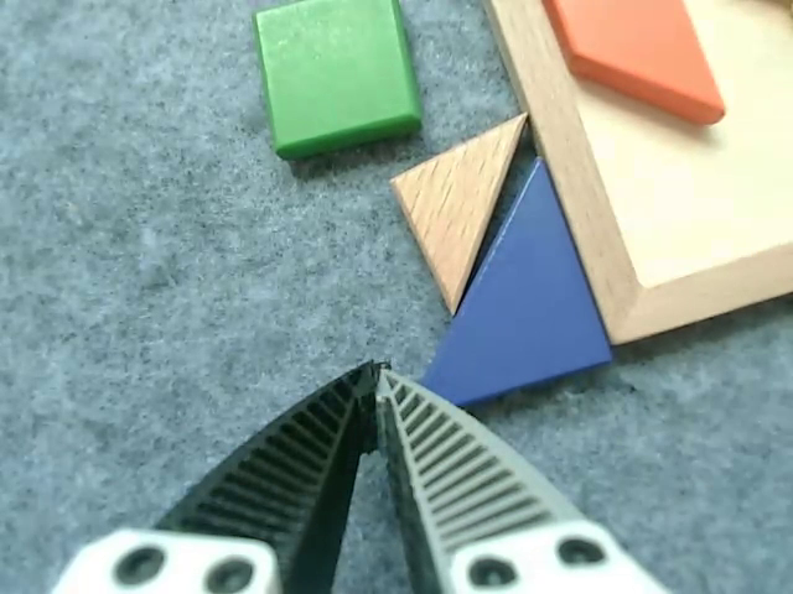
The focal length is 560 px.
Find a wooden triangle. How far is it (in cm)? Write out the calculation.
Location: (447, 194)
Edges: (393, 179), (491, 214)
Size in the image = √((491 - 393)² + (214 - 179)²) = 104 px
Physical size ≈ 2.3 cm
Distance from the camera = focal length · physical size / size in the image = 560 · 2.3 / 104 = 12.4 cm
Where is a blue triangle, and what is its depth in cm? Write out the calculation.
Location: (527, 327)
Edges: (479, 271), (606, 338)
Size in the image = √((606 - 479)² + (338 - 271)²) = 144 px
Physical size ≈ 3.0 cm
Distance from the camera = focal length · physical size / size in the image = 560 · 3.0 / 144 = 11.7 cm
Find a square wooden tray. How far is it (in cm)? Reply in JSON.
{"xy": [678, 207], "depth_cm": 12.3}
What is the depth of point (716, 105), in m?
0.12
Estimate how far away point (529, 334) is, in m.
0.12
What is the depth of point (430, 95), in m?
0.14
